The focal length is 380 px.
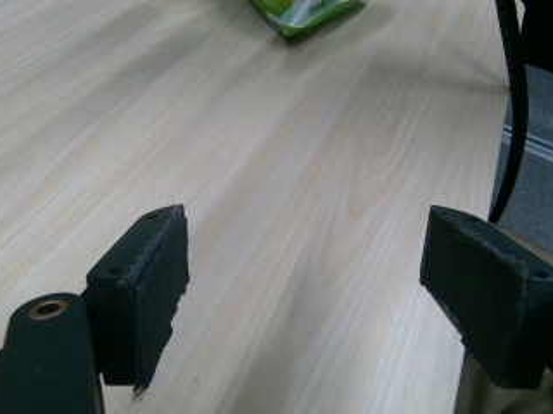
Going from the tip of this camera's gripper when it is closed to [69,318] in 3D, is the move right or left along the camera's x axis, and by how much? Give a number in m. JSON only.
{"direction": "left", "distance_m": 0.044}

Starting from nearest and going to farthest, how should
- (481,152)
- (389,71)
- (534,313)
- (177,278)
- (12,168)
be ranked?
(534,313)
(177,278)
(12,168)
(481,152)
(389,71)

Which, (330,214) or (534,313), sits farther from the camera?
(330,214)

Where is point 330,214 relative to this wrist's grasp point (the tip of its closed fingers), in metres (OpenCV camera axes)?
(0.020, -0.003, 0.088)

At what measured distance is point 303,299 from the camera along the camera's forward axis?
0.173 m

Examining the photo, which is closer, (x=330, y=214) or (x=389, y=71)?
(x=330, y=214)

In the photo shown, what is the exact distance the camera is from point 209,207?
196 mm

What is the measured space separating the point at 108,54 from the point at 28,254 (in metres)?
0.156

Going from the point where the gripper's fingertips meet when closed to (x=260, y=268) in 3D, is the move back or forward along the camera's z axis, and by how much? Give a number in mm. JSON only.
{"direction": "forward", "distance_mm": 65}

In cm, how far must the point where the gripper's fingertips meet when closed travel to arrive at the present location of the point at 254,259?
7.3

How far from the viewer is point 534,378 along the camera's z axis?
0.073m

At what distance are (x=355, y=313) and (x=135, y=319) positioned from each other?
12.3 centimetres

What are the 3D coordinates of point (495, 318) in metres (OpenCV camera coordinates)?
(0.044, 0.023, 0.076)

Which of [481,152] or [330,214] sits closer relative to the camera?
[330,214]

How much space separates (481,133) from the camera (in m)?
0.254

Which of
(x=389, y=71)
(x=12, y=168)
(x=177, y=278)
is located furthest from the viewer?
(x=389, y=71)

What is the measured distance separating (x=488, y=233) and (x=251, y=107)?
185mm

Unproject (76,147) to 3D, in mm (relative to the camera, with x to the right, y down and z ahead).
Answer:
(-112, -33, 209)

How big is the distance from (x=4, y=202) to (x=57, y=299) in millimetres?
150

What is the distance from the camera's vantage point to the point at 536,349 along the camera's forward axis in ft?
0.232

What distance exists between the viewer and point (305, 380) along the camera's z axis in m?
0.152

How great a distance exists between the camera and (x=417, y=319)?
172 mm

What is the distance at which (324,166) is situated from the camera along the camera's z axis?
0.221 meters

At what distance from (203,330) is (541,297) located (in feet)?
0.416

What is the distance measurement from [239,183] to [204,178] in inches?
0.75

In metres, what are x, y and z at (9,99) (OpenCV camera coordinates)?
(-0.162, -0.066, 0.225)

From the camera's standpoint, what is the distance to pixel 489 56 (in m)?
0.313
